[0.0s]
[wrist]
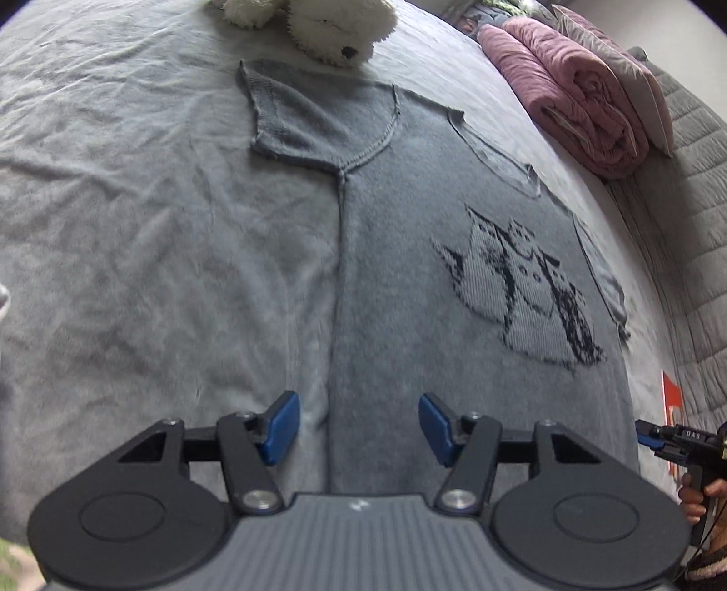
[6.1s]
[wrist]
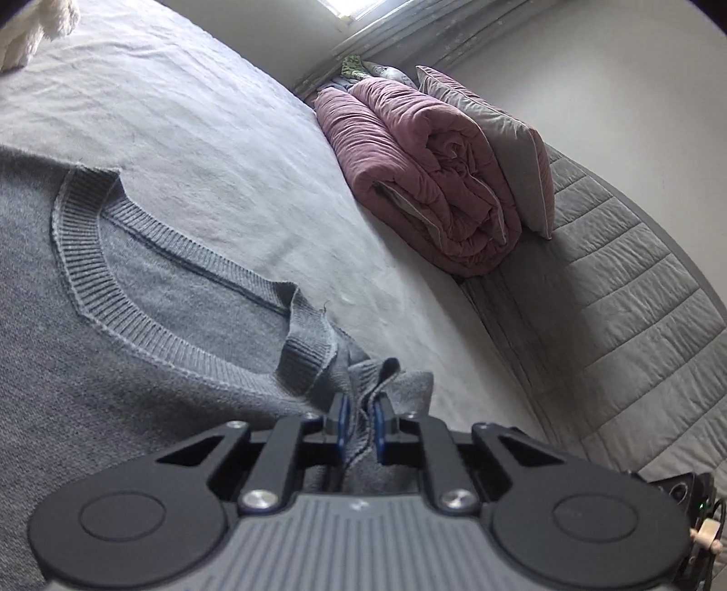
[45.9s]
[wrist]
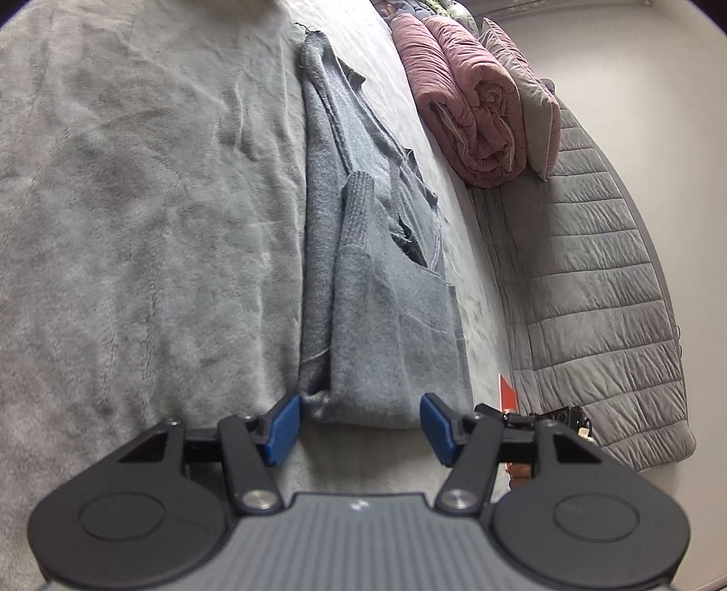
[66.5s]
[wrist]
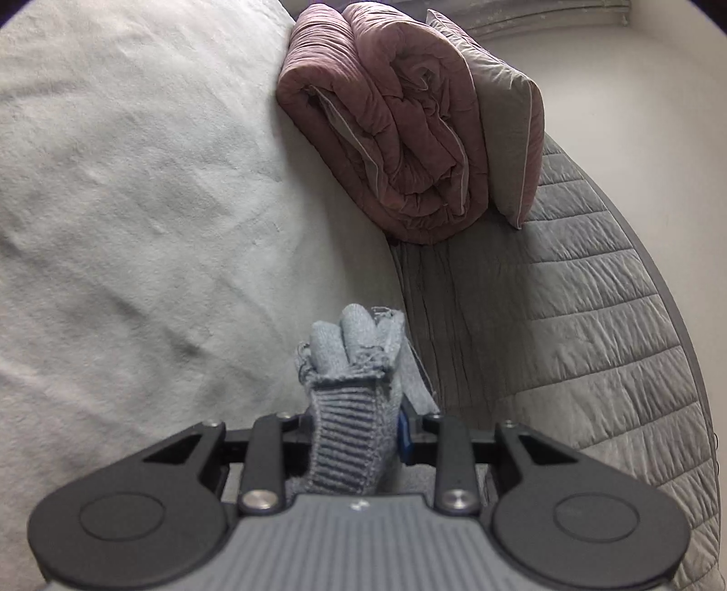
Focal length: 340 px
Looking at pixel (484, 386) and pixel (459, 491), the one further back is pixel (484, 386).
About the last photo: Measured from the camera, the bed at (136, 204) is 15.9 centimeters away.
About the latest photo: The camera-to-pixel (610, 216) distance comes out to 70.5 centimeters.
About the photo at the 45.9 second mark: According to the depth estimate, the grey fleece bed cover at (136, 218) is 9.5 centimeters from the camera.
